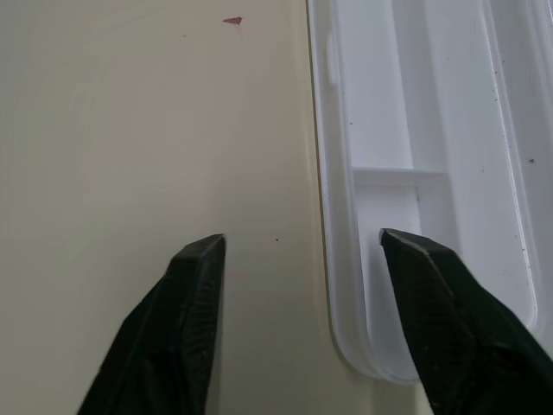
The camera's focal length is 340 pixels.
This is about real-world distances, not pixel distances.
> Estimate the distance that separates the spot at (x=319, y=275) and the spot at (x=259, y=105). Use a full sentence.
The distance of the spot at (x=319, y=275) from the spot at (x=259, y=105) is about 6.2 centimetres.
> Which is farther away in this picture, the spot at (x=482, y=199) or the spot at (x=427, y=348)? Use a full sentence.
Between the spot at (x=427, y=348) and the spot at (x=482, y=199), the one that lies farther from the camera is the spot at (x=482, y=199).
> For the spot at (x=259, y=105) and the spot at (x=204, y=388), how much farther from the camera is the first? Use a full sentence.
Along the optical axis, the spot at (x=259, y=105) lies beyond the spot at (x=204, y=388) by 4.3 centimetres.
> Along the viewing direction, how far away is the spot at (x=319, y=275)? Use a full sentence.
From the lens, the spot at (x=319, y=275) is about 10.8 centimetres away.
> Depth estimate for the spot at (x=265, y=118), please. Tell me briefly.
The spot at (x=265, y=118) sits 11.8 centimetres from the camera.
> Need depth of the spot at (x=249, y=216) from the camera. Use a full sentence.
Along the camera's viewing axis, the spot at (x=249, y=216) is 10.9 centimetres out.
